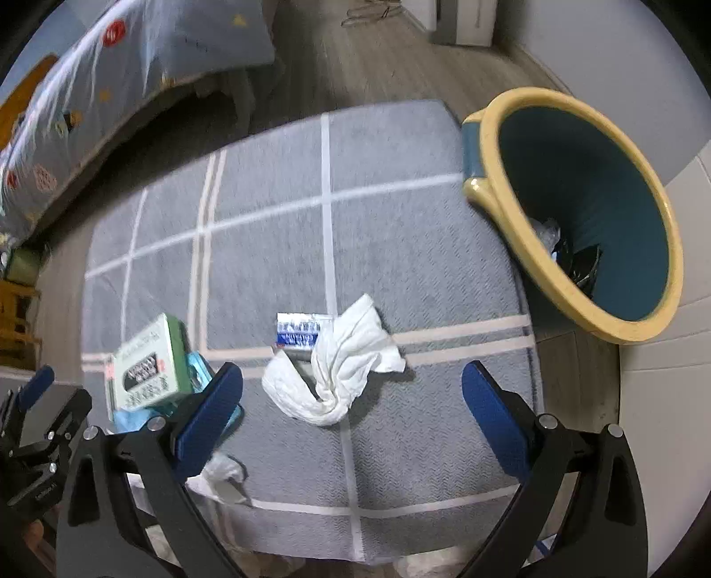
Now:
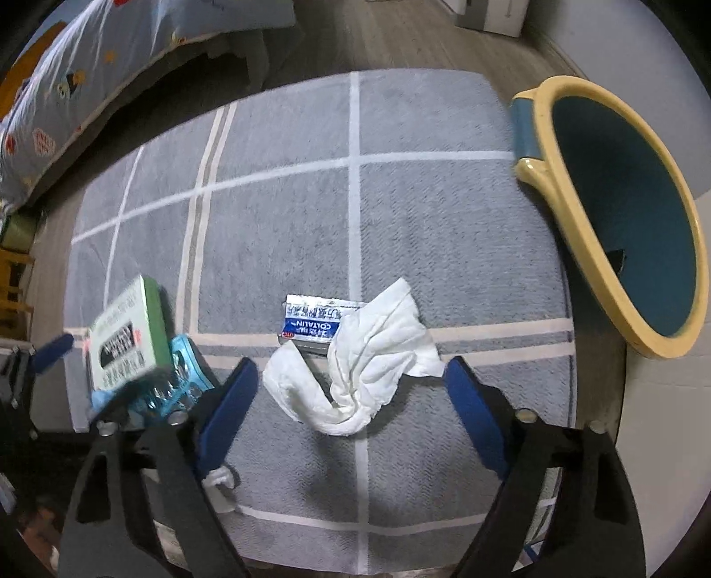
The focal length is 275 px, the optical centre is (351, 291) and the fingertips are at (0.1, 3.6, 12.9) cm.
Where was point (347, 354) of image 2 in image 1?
[325, 358]
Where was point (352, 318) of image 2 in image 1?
[328, 328]
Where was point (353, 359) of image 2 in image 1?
[330, 361]
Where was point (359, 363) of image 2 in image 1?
[335, 364]
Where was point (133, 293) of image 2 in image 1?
[157, 329]
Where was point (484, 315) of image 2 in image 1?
[441, 319]
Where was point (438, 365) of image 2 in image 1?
[400, 362]
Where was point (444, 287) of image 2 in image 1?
[405, 298]
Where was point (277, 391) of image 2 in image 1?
[273, 393]
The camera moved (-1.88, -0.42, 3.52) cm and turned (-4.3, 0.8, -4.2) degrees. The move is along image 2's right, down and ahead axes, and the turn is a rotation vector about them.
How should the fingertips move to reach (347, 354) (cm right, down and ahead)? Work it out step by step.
In image 1: (325, 358)
Lens distortion: small
With the camera's turn undone = (325, 358) rotated by (4.3, -0.8, 4.2) degrees = (318, 334)
Parallax in x = 318 - 347 = -29 px
Pixels from centre = 318 - 351 = -33 px
Depth = (focal length * move right - pixels from centre * move ahead) / parallax = (275 * (-1.88) - (-33) * 3.52) / (-29) = (-517 - (-116.16)) / (-29) = -400.84 / (-29) = 13.8 cm
Right of the camera = (x - centre x) * depth / focal length = (347 - 351) * 13.8 / 275 = -0.2 cm
Down from the camera = (y - centre y) * depth / focal length = (354 - 291) * 13.8 / 275 = 3.2 cm
Offset = (right, down, depth) - fingertips = (-0.2, 3.2, 13.8) - (0.1, 3.6, 12.9) = (-0.3, -0.4, 0.9) cm
Between the fingers? maybe
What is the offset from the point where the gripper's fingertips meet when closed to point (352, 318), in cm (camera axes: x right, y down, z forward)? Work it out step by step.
In image 1: (328, 328)
Lens distortion: small
With the camera's turn undone = (328, 328) rotated by (4.3, -0.8, 4.2) degrees = (322, 305)
Parallax in x = 322 - 352 = -30 px
Pixels from centre = 322 - 351 = -29 px
Depth = (focal length * move right - pixels from centre * move ahead) / parallax = (275 * (-1.88) - (-29) * 3.52) / (-30) = (-517 - (-102.08)) / (-30) = -414.92 / (-30) = 13.8 cm
Right of the camera = (x - centre x) * depth / focal length = (352 - 351) * 13.8 / 275 = 0.1 cm
Down from the camera = (y - centre y) * depth / focal length = (318 - 291) * 13.8 / 275 = 1.4 cm
Offset = (right, down, depth) - fingertips = (0.1, 1.4, 13.8) - (0.1, 3.6, 12.9) = (0.0, -2.2, 0.9) cm
Between the fingers? no
